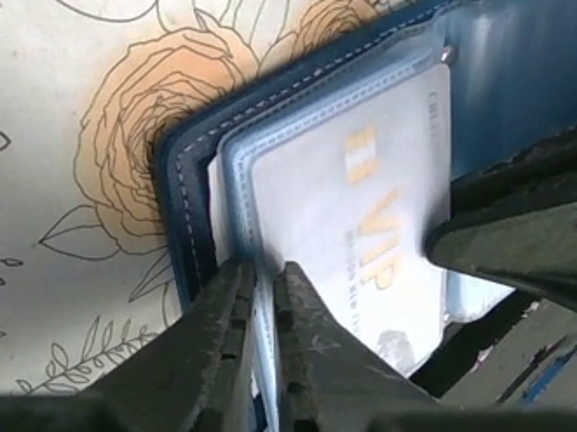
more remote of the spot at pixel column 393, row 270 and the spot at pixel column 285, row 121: The spot at pixel column 393, row 270.
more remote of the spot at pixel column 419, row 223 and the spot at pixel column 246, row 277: The spot at pixel column 419, row 223.
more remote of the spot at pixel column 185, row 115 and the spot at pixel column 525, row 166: The spot at pixel column 525, row 166.
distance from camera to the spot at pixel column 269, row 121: 0.13 m.
